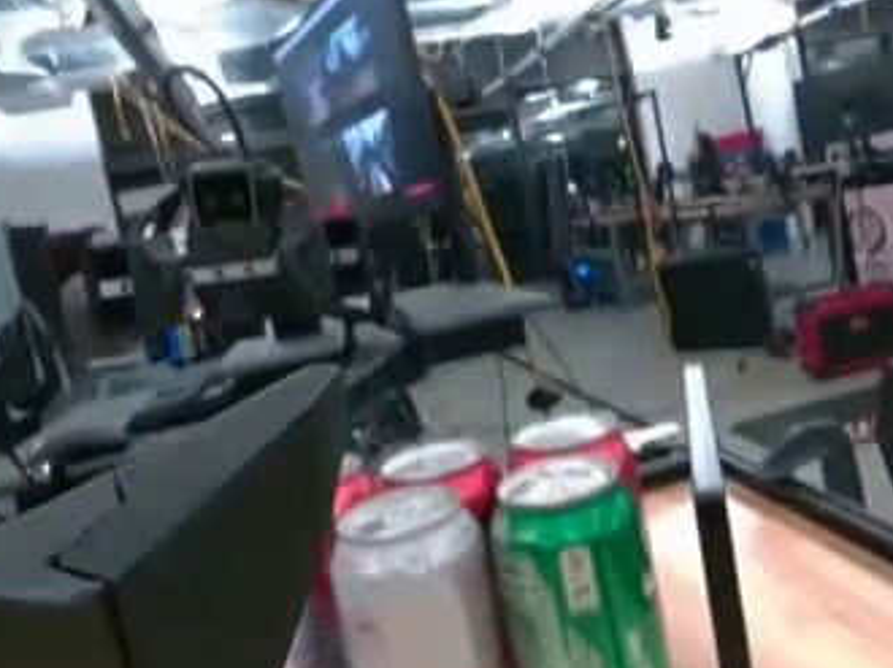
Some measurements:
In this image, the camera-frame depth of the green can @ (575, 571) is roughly 342 mm.
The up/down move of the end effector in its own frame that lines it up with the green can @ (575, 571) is 185 mm down.
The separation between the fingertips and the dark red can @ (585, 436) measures 326 mm.
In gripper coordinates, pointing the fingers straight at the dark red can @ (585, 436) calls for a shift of 12 mm right and 182 mm down.
